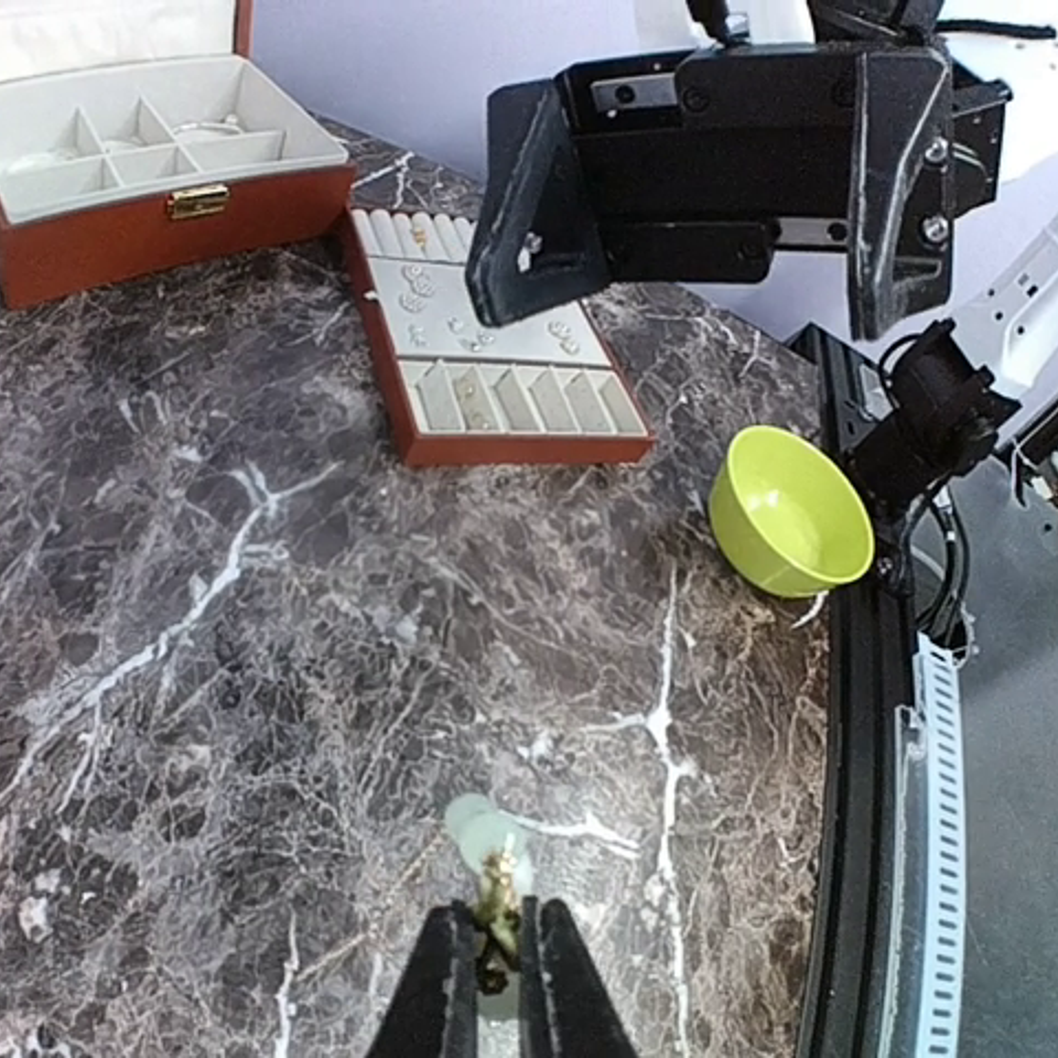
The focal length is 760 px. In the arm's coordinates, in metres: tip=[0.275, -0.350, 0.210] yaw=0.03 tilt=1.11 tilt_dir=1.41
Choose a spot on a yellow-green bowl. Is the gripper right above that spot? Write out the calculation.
Yellow-green bowl: at (781, 486)
Where the gripper would land: (500, 932)
Gap right in the image ≈ 0.266 m
Gap up in the image ≈ 0.293 m
Image right, in the arm's axes = (cos(yaw), sin(yaw)) = (cos(0.03), sin(0.03)) = (1.000, 0.030)
Image up, in the arm's axes = (-sin(yaw), cos(yaw)) = (-0.030, 1.000)
Move = gap right × image right + gap up × image up = 0.266 × (1.000, 0.030) + 0.293 × (-0.030, 1.000) = (0.257, 0.301) m
Target = tip + move = (0.275, -0.350) + (0.257, 0.301) = (0.532, -0.049) m
Length of the move = √(0.257² + 0.301²) = 0.396 m
Lined up (within 0.02 m)? 0.396 ≥ 0.02, so no
